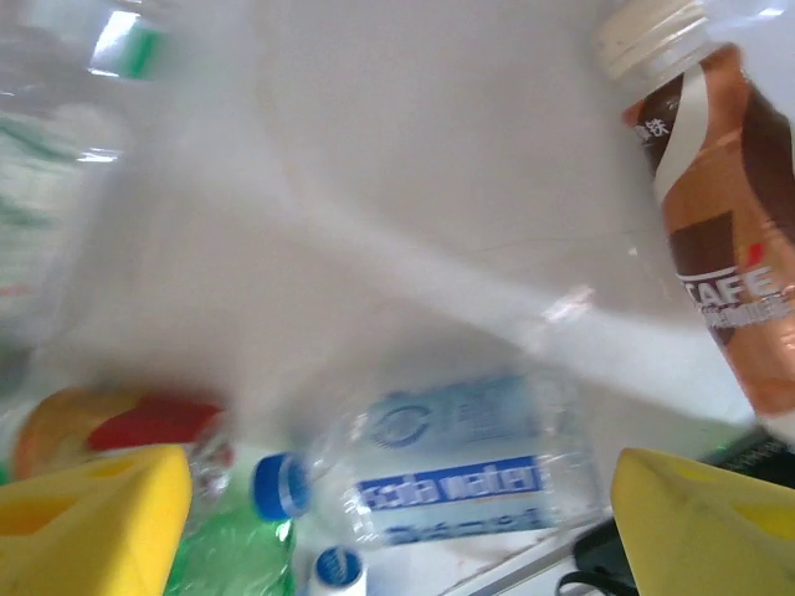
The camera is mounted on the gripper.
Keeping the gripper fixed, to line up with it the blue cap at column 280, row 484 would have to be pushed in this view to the right.
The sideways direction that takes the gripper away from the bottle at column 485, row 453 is left.
